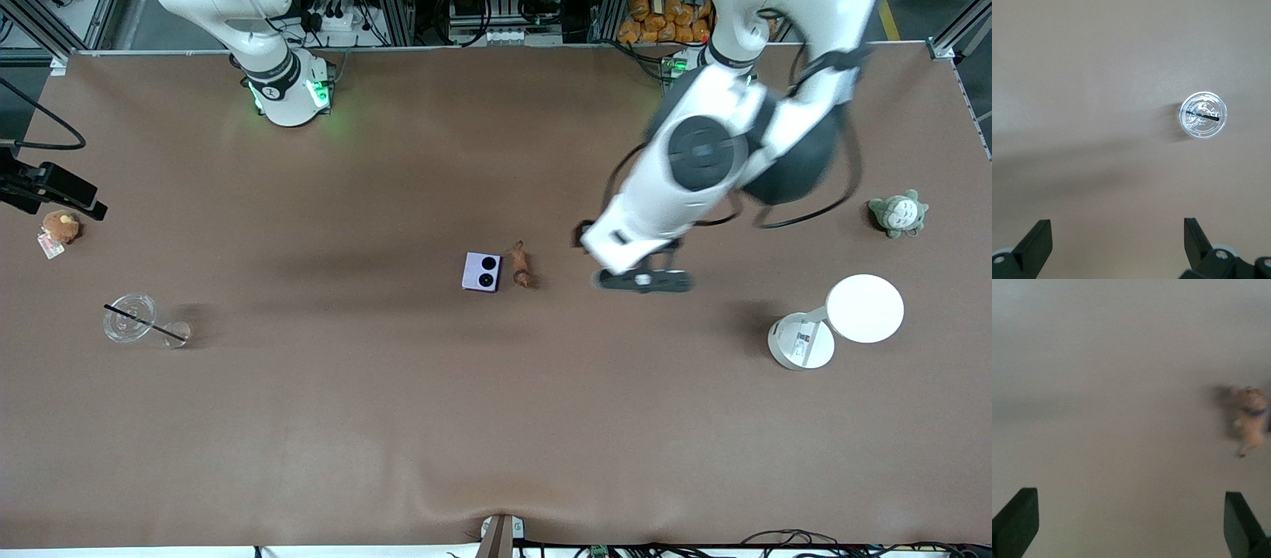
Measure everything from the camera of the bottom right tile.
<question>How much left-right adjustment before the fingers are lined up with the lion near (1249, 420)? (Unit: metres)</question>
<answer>right 0.137 m</answer>
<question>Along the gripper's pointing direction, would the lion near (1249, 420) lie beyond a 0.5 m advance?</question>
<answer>no</answer>
